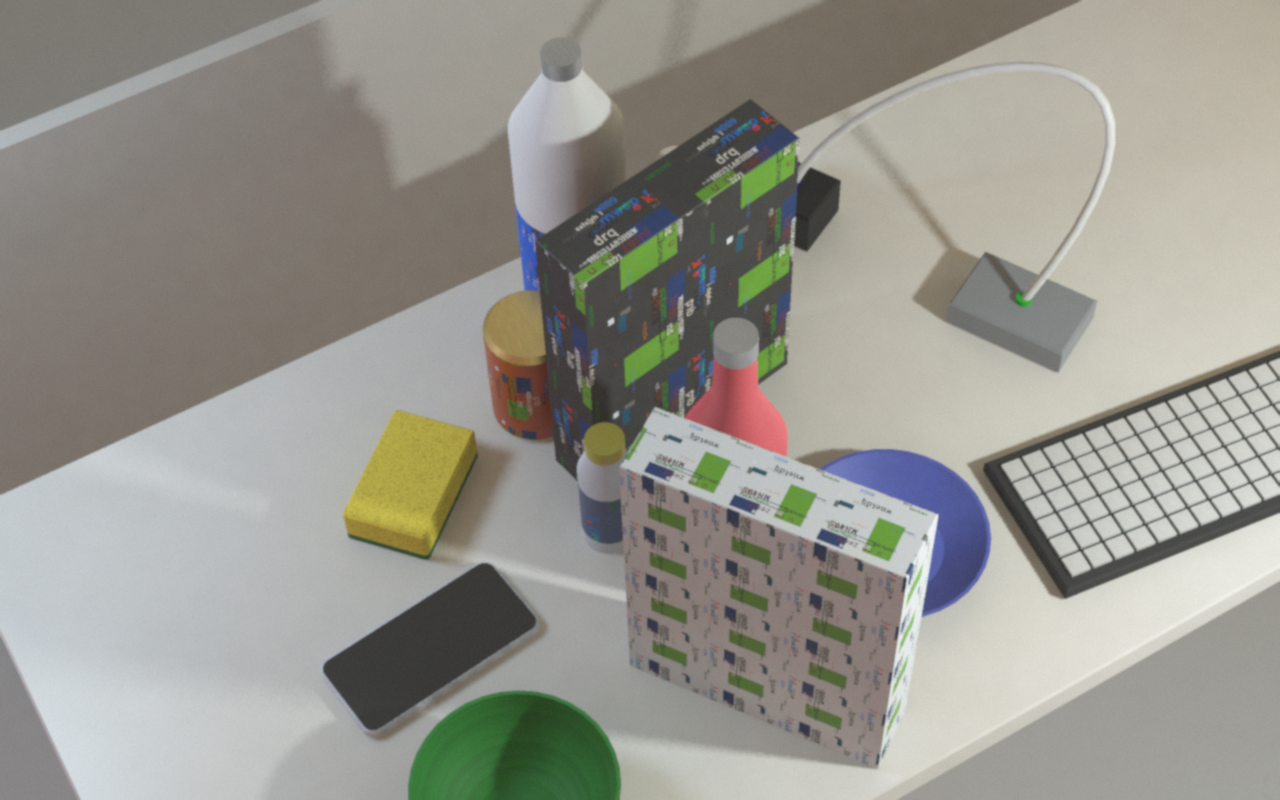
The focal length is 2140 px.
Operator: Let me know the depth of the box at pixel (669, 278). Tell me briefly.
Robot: 1.55 meters, roughly.
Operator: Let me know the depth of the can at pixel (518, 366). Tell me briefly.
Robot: 1.65 meters, roughly.
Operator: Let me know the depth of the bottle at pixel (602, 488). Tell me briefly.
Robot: 1.60 meters, roughly.
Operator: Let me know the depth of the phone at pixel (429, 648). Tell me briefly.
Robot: 1.61 meters, roughly.
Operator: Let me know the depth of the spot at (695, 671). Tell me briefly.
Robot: 1.57 meters, roughly.
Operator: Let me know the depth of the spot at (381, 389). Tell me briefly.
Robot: 1.77 meters, roughly.
